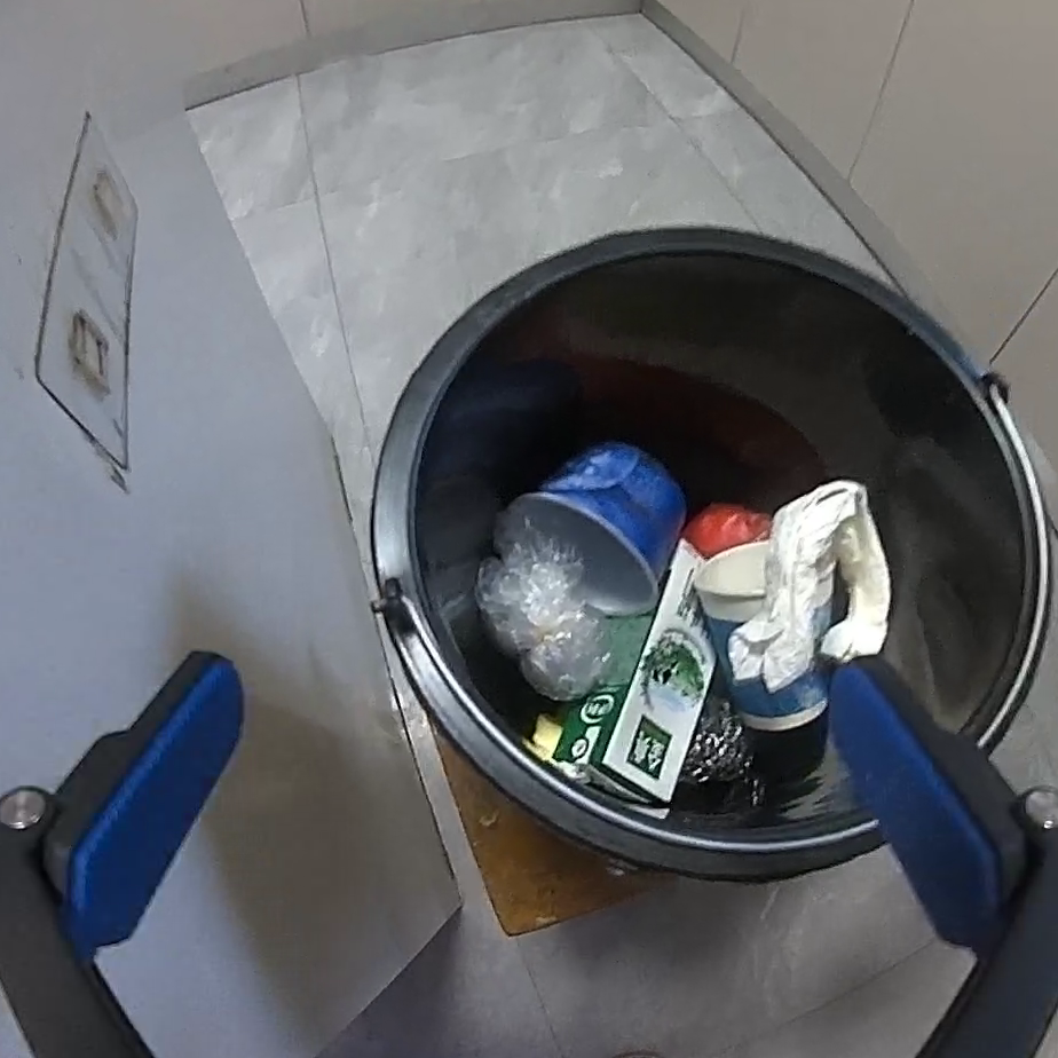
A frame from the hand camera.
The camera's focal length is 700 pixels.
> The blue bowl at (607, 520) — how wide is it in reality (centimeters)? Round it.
7 centimeters
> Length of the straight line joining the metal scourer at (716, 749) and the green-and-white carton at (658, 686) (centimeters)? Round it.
5 centimeters
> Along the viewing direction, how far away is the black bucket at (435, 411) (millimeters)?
238 millimeters
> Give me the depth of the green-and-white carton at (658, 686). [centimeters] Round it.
33 centimeters
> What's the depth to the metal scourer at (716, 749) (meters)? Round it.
0.32 meters
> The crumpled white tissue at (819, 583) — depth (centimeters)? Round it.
29 centimeters
